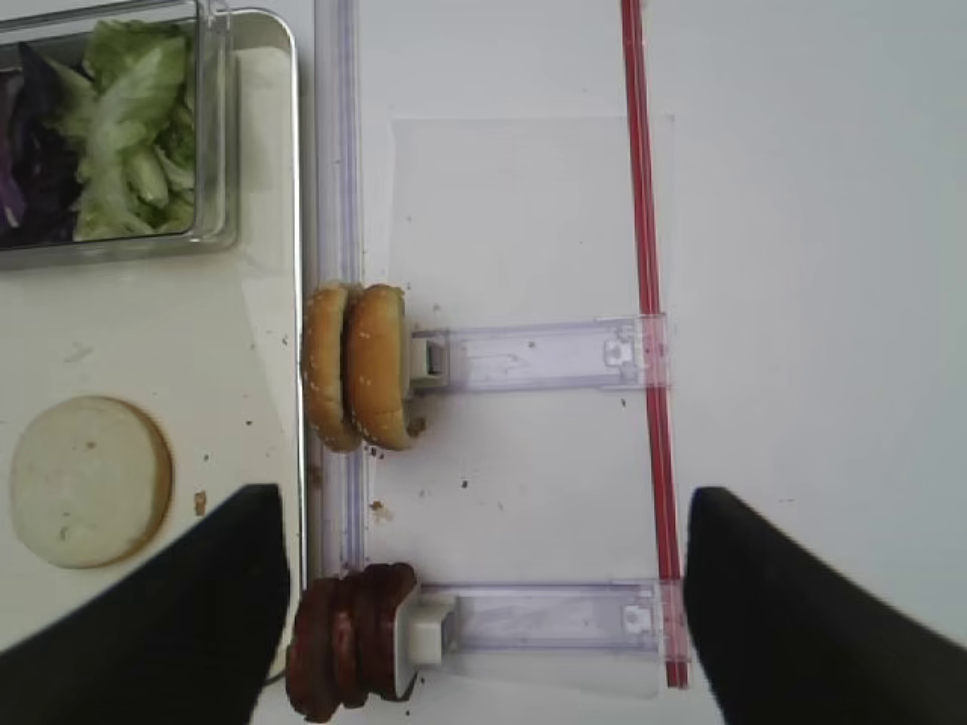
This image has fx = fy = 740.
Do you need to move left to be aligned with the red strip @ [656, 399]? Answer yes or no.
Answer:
No.
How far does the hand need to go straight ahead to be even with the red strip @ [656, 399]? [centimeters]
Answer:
Approximately 24.5cm.
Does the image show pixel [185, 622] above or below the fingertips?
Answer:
Below.
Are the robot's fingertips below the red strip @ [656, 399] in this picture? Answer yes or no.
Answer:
Yes.
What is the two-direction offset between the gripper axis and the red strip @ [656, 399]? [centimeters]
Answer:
Right by 8.9cm / down by 9.6cm.
